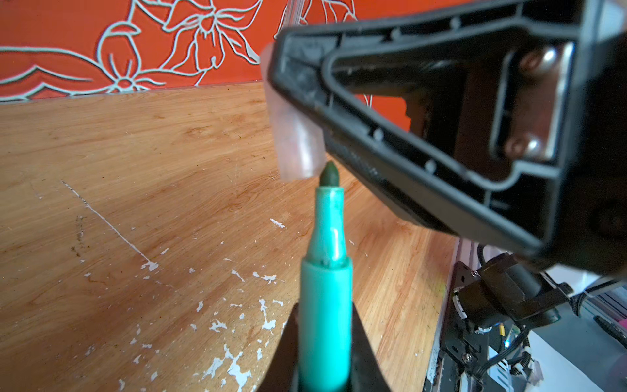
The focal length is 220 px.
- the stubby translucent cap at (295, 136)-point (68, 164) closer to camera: the stubby translucent cap at (295, 136)
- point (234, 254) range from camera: 32 cm
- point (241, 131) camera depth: 51 cm
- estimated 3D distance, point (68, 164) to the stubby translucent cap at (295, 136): 43 cm
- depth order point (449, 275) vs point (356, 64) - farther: point (449, 275)
